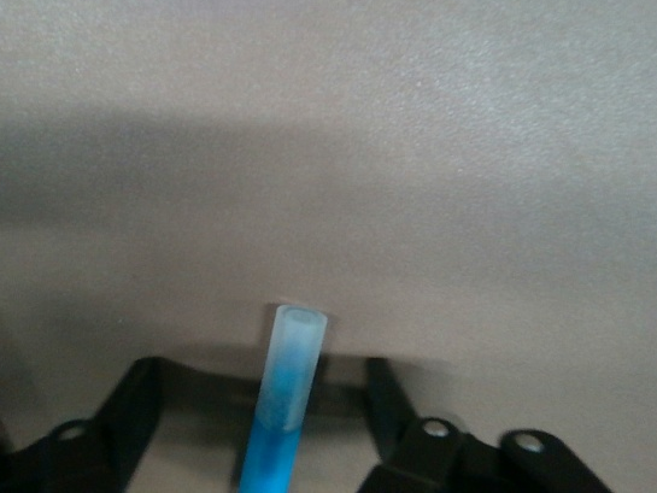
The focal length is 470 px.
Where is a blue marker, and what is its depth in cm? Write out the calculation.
Location: (283, 398)
Edges: (258, 397), (306, 408)
Apparent span = √((306 − 258)² + (408 − 397)²) = 49 px
True span ≈ 1.4 cm
Depth = focal length × true span ÷ apparent span = 470 × 1.4 ÷ 49 = 13.4 cm
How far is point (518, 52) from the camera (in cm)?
12.6
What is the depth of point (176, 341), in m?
0.143
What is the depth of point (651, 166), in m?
0.130
